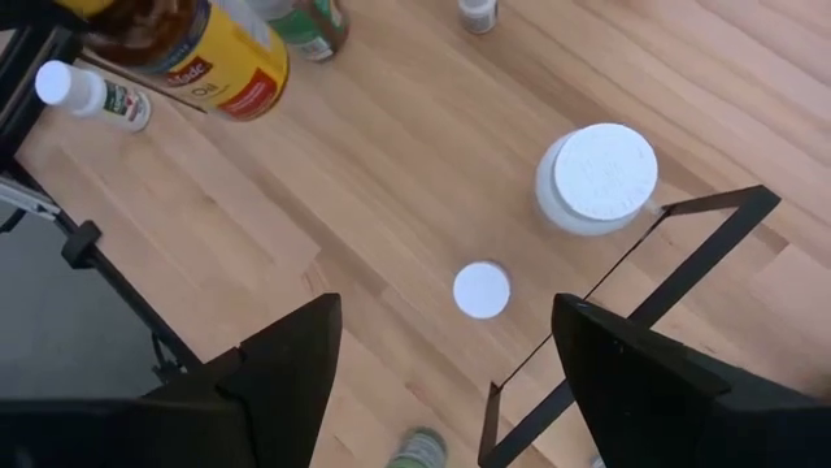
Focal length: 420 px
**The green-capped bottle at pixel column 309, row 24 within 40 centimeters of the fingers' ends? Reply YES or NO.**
YES.

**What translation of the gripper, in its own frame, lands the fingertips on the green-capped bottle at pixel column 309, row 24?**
9.7 centimeters to the left, then 10.0 centimeters up, then 28.9 centimeters forward.

